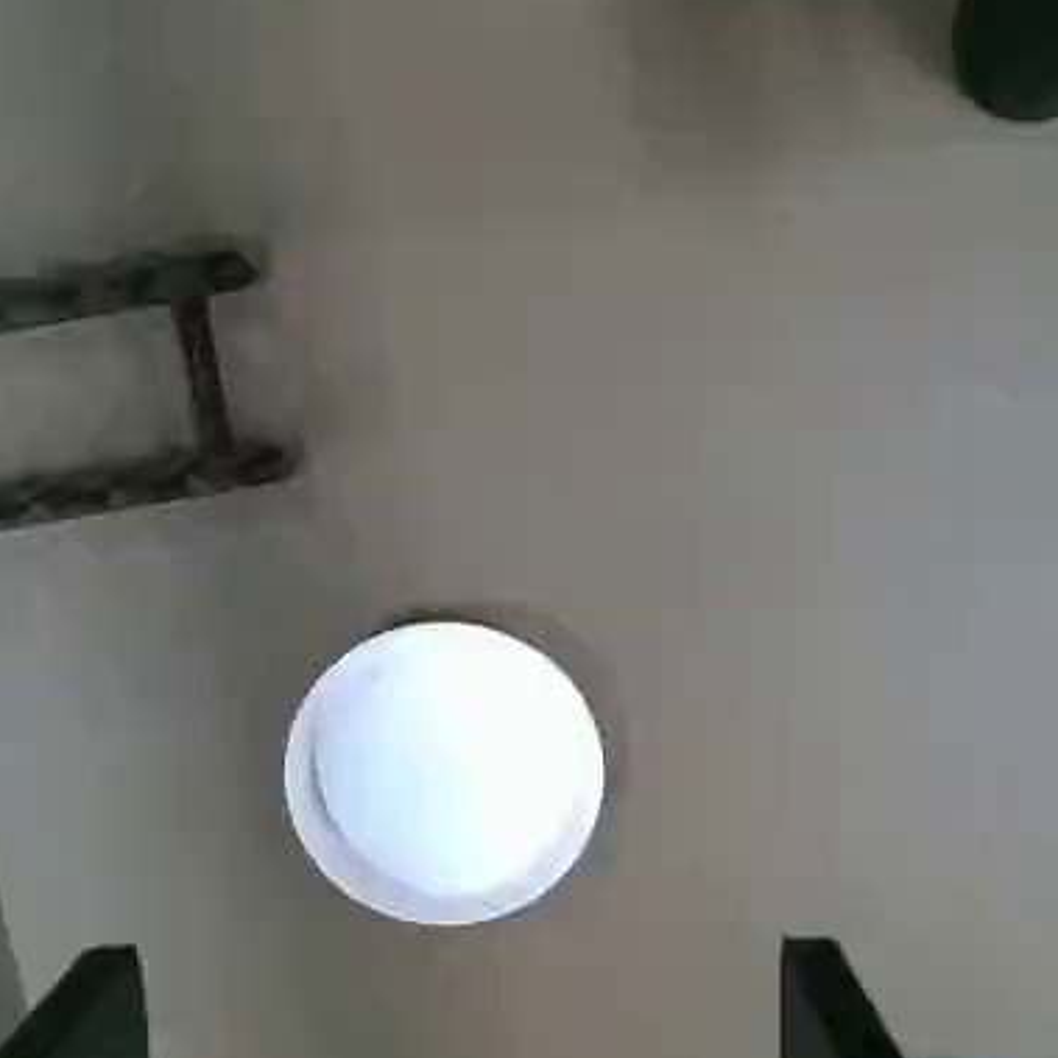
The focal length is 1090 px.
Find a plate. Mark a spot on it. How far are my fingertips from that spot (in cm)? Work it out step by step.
Where the fingertips would meet: at (472, 947), depth: about 15.6 cm
Plate: at (445, 766), depth: about 64.5 cm
Ahead = object depth - fingertip depth = 64.5 - 15.6 = 48.9 cm
Right of the fingertips: about -4.3 cm
Down from the fingertips: about 6.3 cm
Straight-line distance = sqrt(ahead^2 + right^2 + down^2) = sqrt(48.9^2 + (-4.3)^2 + 6.3^2) = 49.5 cm
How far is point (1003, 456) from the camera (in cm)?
62.5
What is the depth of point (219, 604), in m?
0.62
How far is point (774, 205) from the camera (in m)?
0.60
